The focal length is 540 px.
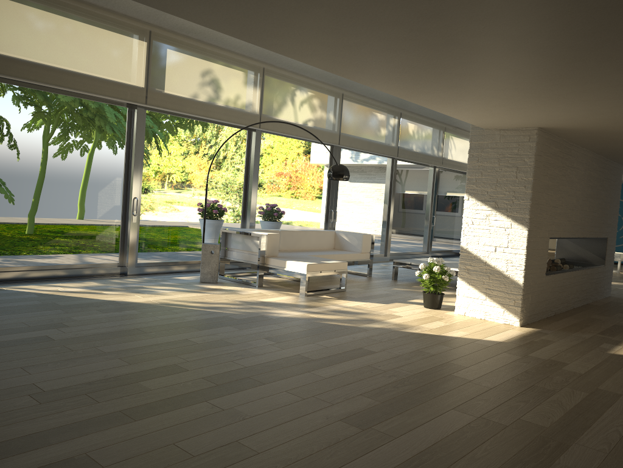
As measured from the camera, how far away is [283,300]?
578 cm

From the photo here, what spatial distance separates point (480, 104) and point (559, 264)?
152 inches

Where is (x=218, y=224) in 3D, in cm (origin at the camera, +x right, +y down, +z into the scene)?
(-132, -4, 769)

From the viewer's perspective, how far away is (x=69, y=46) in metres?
5.76

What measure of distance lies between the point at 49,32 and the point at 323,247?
454 centimetres

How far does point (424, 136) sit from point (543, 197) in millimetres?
6175

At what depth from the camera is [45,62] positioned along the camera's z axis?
5595 mm

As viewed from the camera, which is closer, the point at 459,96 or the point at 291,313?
the point at 459,96

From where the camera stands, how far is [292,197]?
8662mm

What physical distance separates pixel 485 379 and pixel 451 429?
959 mm

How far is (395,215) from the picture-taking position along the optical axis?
36.6 feet

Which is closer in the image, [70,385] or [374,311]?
[70,385]

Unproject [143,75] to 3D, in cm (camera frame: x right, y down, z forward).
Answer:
(-200, -181, 644)

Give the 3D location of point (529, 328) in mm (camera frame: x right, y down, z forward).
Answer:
(2125, 989, 5255)

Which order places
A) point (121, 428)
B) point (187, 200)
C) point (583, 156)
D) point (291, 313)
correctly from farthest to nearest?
point (187, 200)
point (583, 156)
point (291, 313)
point (121, 428)

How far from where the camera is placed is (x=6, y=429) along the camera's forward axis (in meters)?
2.32

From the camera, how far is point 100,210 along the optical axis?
6.43m

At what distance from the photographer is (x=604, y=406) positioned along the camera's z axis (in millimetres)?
3167

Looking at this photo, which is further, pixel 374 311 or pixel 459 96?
pixel 374 311

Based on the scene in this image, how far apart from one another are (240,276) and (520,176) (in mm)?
3823

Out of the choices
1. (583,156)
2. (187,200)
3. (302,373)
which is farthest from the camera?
(187,200)

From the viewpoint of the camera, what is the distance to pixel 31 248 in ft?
19.3

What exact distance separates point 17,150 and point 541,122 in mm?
5265
